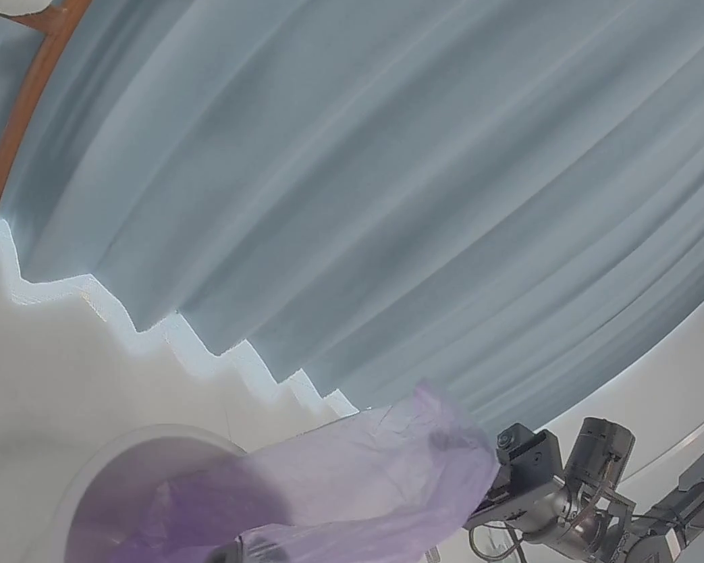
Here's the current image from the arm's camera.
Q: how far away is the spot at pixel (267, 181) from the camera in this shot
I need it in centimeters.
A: 45.8 cm
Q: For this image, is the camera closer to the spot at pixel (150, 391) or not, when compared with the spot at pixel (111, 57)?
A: No
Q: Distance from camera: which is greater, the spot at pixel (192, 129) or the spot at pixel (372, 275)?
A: The spot at pixel (372, 275)
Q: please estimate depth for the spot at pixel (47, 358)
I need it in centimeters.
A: 36.9 cm
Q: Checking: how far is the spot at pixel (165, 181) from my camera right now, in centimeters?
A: 46.3 cm
